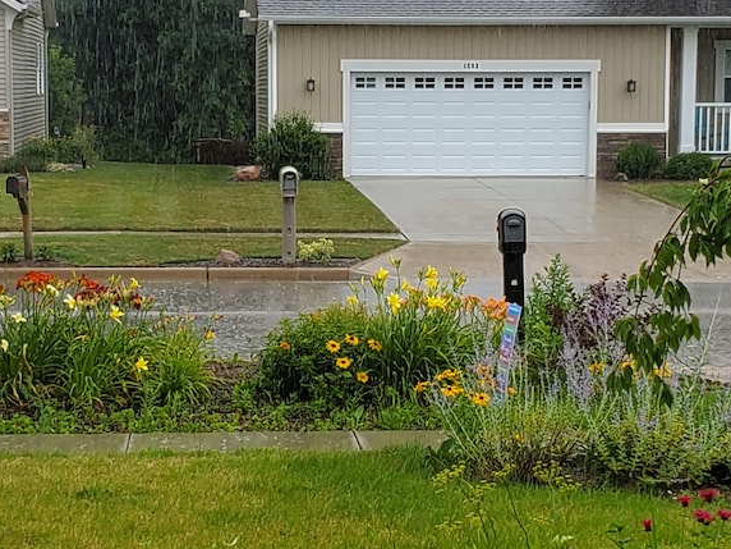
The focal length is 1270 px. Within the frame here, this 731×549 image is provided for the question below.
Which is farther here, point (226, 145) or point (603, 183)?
point (226, 145)

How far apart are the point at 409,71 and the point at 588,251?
11604 mm

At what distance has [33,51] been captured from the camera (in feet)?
106

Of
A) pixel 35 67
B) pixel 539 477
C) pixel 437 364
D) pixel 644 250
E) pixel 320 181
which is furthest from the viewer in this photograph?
pixel 35 67

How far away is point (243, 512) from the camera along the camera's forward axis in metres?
5.42

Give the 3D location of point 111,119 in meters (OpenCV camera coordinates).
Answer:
(-8.92, -5.44, 44.73)

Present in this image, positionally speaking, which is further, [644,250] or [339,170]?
[339,170]

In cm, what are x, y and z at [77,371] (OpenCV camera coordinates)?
(-173, 58, 762)

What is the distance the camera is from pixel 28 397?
7.59m

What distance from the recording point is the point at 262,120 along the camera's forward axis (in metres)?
30.1

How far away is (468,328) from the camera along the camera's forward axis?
813 cm

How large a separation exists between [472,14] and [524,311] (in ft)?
64.7

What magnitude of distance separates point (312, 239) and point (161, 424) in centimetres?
1006

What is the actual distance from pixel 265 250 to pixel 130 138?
2953 centimetres

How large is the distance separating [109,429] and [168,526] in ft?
7.01

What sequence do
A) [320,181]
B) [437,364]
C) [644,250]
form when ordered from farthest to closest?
1. [320,181]
2. [644,250]
3. [437,364]

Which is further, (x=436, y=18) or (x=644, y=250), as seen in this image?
(x=436, y=18)

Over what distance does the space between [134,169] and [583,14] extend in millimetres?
11338

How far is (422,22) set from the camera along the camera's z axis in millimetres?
26873

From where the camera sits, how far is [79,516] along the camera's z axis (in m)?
5.38

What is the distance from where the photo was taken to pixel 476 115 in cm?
2772

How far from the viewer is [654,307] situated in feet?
13.7

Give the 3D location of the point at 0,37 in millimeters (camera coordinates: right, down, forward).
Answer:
(-8078, -5234, 28172)
